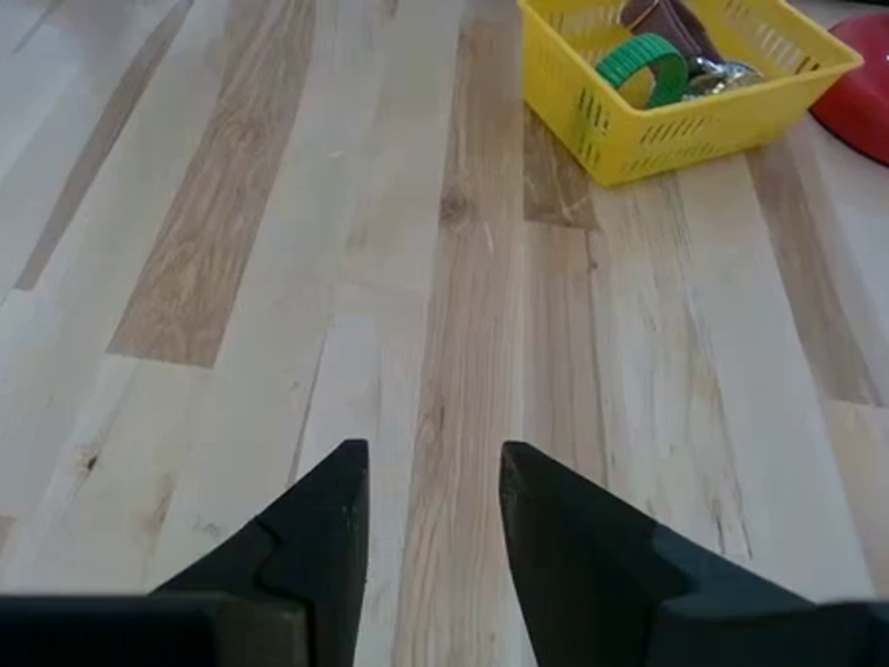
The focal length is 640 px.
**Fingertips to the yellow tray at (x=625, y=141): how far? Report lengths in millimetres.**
The yellow tray at (x=625, y=141) is located 262 millimetres from the end effector's fingertips.

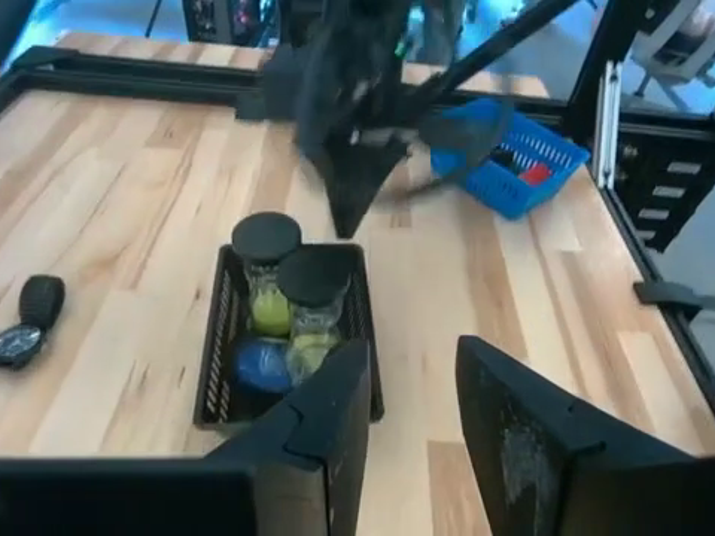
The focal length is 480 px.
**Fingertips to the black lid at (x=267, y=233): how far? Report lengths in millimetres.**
The black lid at (x=267, y=233) is located 235 millimetres from the end effector's fingertips.

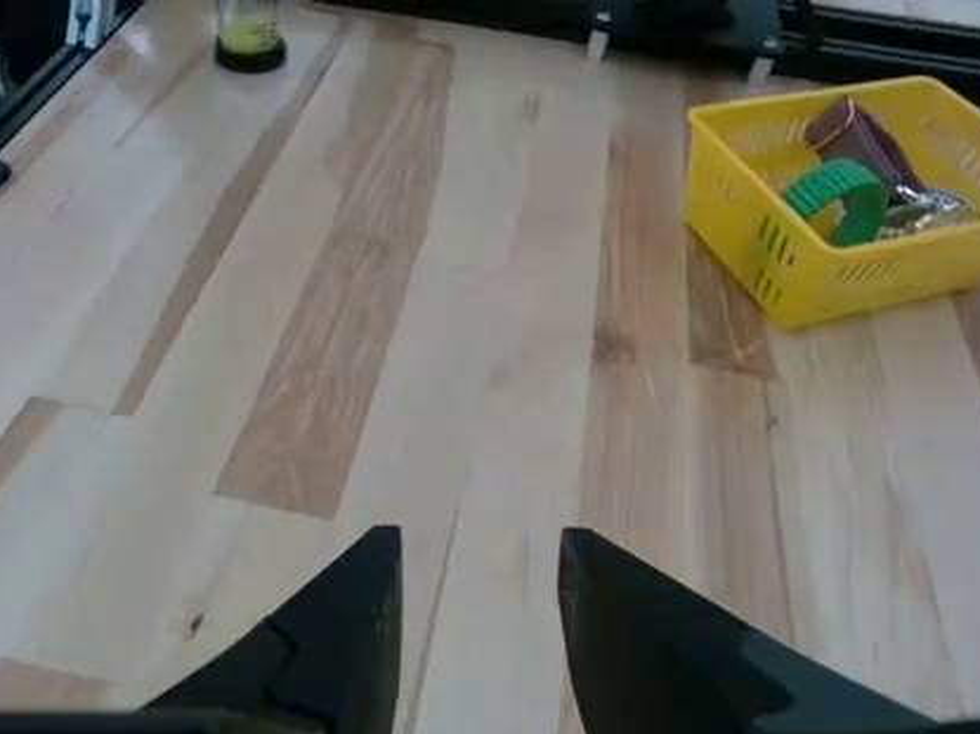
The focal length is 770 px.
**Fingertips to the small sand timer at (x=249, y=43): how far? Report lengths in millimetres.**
The small sand timer at (x=249, y=43) is located 450 millimetres from the end effector's fingertips.

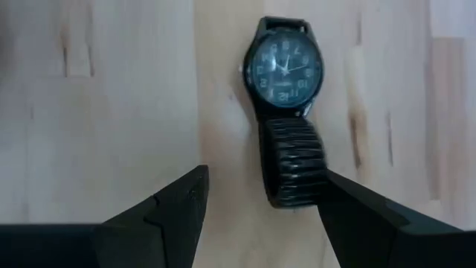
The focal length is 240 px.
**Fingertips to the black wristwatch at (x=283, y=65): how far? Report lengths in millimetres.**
The black wristwatch at (x=283, y=65) is located 49 millimetres from the end effector's fingertips.

